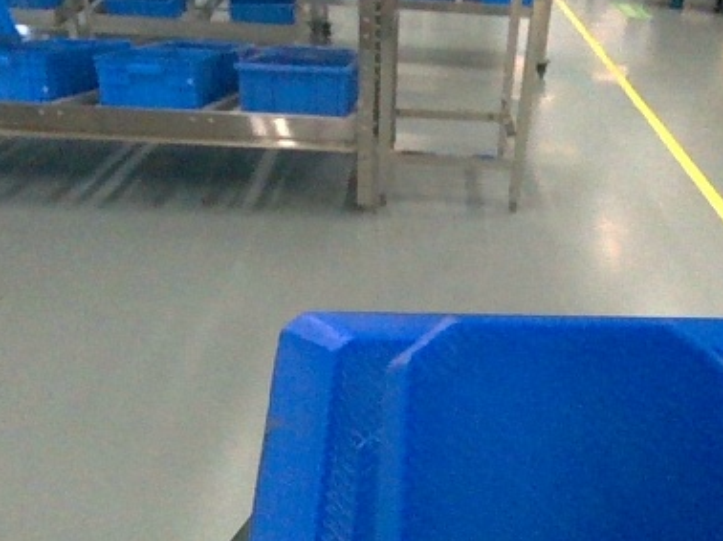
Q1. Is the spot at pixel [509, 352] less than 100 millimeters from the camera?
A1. Yes.

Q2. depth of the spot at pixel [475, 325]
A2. About 67 millimeters.

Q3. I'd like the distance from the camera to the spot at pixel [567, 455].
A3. About 62 millimeters.

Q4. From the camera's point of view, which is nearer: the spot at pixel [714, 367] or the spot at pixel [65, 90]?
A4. The spot at pixel [714, 367].

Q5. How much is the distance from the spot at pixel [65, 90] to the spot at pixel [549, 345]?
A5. About 2858 millimeters.

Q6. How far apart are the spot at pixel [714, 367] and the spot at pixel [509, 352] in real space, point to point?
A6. About 18 millimeters.

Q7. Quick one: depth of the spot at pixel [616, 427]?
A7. About 63 millimeters.

